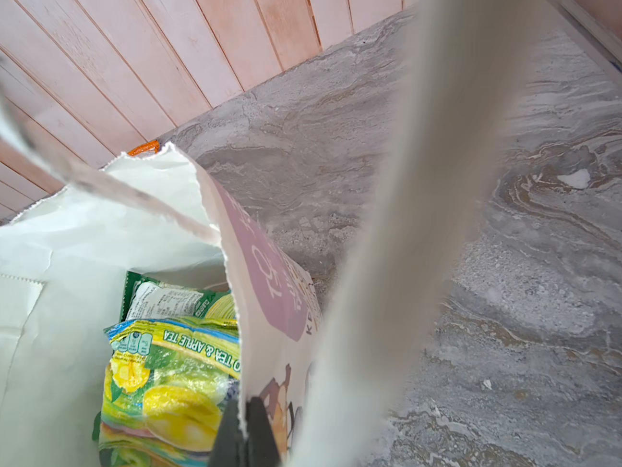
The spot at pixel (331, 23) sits 0.489 m from the camera.
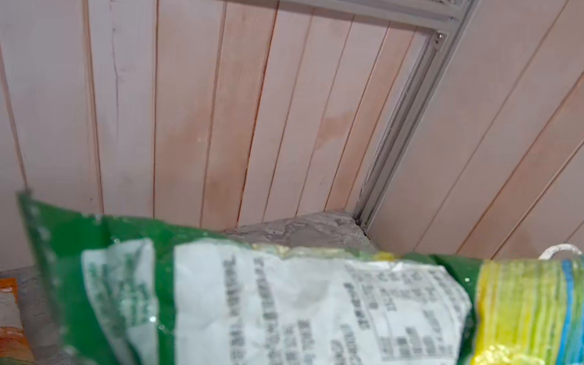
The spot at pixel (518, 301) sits 0.086 m from the camera.
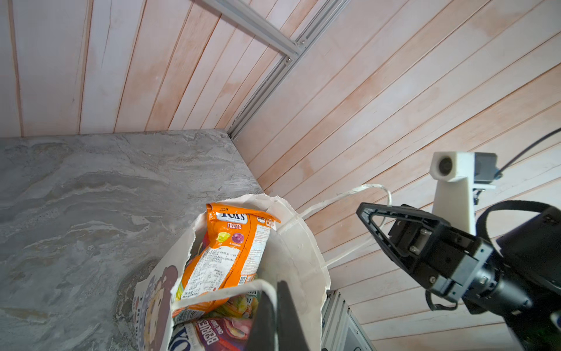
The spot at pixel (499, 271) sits 0.215 m from the camera.
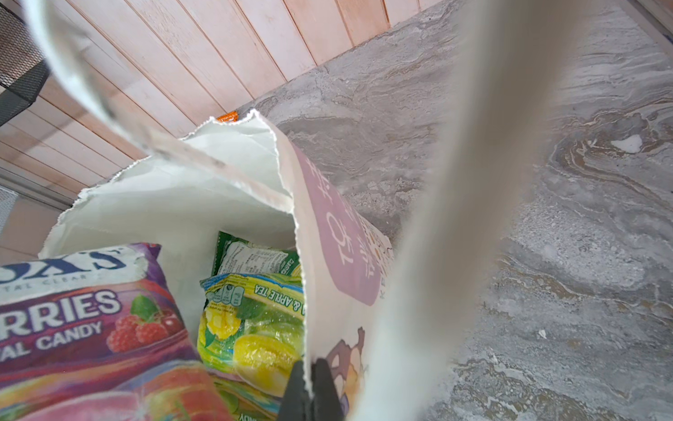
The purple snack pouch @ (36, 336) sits 0.097 m from the camera.
